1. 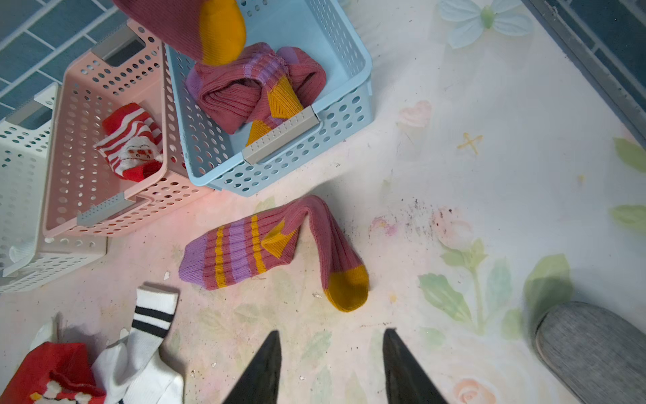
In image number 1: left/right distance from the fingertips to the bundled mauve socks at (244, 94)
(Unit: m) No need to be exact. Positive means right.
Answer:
-0.11
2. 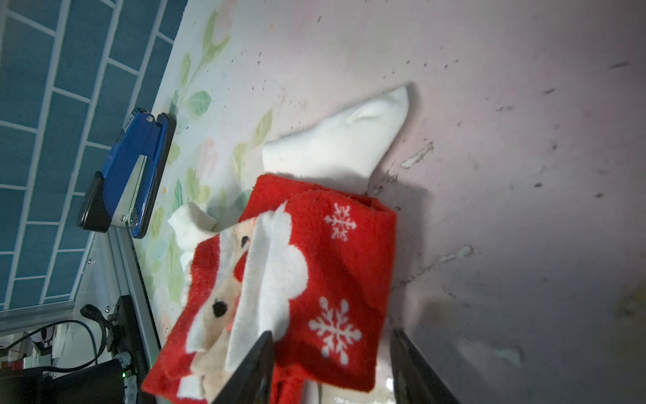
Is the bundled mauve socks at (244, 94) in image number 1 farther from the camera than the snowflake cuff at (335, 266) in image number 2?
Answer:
Yes
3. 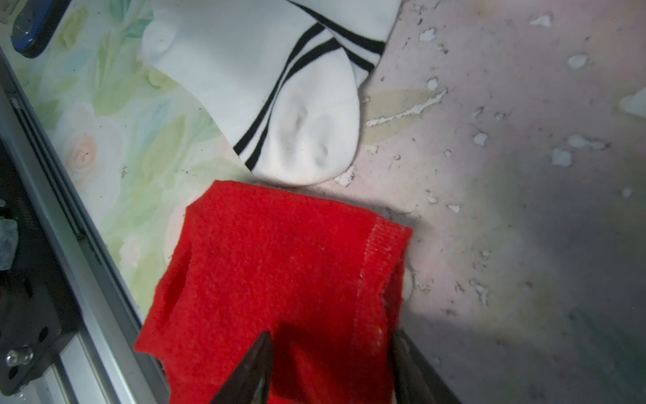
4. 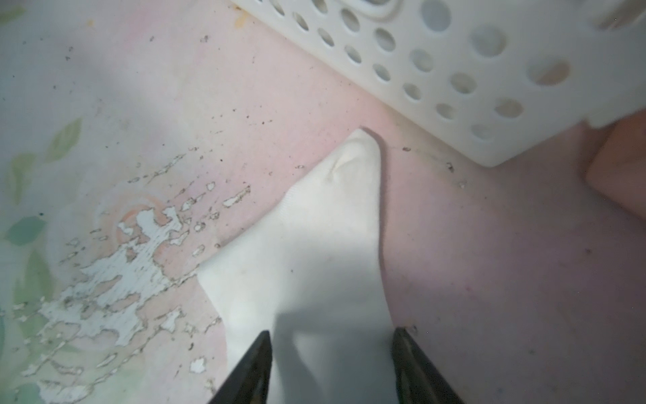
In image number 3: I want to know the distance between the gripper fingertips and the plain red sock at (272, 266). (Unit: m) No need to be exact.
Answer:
0.04
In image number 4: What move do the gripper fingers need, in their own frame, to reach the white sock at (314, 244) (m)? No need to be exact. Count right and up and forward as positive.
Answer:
-0.01, +0.03, +0.03
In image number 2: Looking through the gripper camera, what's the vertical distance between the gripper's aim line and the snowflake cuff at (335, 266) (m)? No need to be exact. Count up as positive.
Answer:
+0.03
